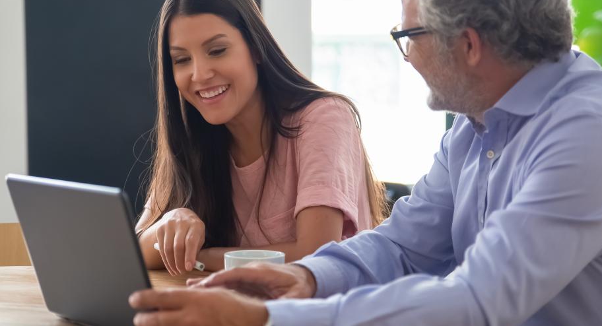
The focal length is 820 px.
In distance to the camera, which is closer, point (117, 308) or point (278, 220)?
point (117, 308)

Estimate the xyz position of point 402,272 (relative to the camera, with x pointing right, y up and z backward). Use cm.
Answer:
(19, -21, -156)

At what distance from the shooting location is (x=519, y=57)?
1356 mm

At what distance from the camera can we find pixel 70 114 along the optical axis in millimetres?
3897

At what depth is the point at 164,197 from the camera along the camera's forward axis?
212 cm

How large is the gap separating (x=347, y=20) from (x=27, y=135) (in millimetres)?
2032

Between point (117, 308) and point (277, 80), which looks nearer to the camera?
point (117, 308)

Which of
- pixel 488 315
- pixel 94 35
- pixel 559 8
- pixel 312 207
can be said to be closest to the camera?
pixel 488 315

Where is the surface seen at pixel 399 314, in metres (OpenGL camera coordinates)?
(0.12, -0.19, -1.05)

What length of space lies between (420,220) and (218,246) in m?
0.67

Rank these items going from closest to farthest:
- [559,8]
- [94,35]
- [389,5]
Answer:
[559,8] < [94,35] < [389,5]

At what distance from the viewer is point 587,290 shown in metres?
1.27

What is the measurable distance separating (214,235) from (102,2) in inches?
85.7

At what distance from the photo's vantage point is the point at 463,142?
1.57m

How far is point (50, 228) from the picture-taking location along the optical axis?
1177mm

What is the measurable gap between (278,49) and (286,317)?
1.24m

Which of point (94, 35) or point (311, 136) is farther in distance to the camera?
point (94, 35)

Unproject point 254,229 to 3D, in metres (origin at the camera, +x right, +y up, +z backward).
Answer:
(-0.12, -0.17, -2.07)

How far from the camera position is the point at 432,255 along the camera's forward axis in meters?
1.60

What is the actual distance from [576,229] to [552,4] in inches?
16.2

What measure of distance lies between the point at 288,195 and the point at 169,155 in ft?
1.12

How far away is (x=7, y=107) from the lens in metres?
4.31

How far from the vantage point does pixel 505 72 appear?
138 centimetres
